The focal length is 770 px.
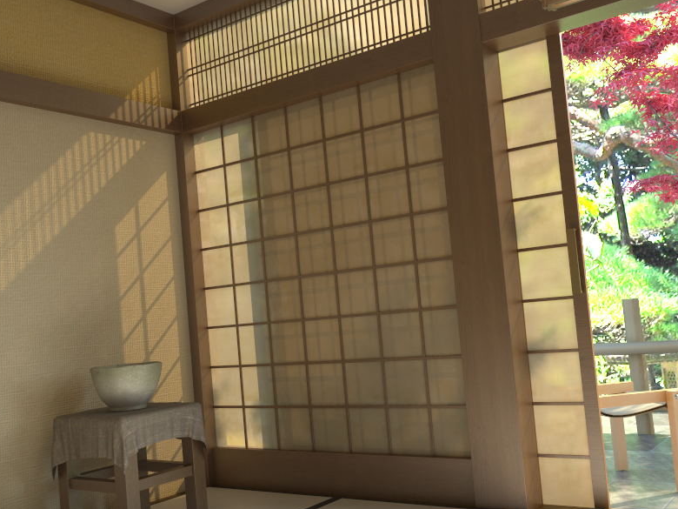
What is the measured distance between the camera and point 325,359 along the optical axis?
4.35 metres

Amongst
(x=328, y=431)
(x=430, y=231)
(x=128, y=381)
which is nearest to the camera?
(x=128, y=381)

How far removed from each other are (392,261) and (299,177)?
0.79 meters

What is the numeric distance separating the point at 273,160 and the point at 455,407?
1.79 metres

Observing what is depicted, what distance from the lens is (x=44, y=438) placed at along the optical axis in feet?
12.8

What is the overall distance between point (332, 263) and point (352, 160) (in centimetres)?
58

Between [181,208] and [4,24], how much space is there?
4.83ft

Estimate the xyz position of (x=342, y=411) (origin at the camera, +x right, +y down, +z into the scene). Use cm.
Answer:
(2, 87, 428)

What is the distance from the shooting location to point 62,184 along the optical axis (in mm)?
4178

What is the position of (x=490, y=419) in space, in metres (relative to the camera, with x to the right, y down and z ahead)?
(0.72, 0.79, 3.69)

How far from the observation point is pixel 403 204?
408 centimetres

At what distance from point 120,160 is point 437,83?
6.31 ft

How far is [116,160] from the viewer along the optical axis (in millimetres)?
4510

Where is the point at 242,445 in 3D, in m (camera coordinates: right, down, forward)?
(-0.59, 1.18, 4.69)

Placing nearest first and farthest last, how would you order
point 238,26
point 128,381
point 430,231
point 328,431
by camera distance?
point 128,381 < point 430,231 < point 328,431 < point 238,26

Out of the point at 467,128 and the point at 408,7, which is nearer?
the point at 467,128

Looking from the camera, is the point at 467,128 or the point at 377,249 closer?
the point at 467,128

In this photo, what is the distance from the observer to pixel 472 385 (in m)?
3.74

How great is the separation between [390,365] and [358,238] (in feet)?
2.33

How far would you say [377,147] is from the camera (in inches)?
165

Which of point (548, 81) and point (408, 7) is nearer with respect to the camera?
point (548, 81)

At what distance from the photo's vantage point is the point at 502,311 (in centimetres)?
367

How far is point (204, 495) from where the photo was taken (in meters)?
3.89
